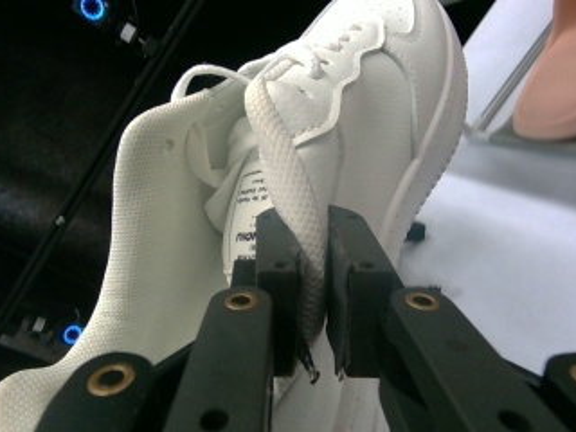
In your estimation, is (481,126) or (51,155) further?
(51,155)

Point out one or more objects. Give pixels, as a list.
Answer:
- white sneaker [324,116]

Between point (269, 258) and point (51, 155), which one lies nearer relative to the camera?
point (269, 258)

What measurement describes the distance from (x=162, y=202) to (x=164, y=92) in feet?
3.597

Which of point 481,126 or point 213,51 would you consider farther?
point 213,51

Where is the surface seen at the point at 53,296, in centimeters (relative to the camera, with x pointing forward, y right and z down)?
(121.9, -75.2, 25.7)

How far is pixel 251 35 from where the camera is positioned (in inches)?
45.21

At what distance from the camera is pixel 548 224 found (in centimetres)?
32.7

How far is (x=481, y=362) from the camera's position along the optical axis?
57 millimetres

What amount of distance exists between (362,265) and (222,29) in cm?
119.1

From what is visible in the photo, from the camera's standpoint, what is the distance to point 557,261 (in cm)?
30.5

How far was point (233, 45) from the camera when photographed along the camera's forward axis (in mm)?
1143

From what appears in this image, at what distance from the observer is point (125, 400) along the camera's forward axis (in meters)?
0.052

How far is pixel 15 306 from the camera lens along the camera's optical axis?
3.873 feet

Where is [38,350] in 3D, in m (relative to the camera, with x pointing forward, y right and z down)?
(1.255, -0.825, 0.444)

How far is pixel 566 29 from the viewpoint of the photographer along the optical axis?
37.6 cm

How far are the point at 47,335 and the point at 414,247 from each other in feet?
4.212

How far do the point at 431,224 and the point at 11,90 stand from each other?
3.833 ft
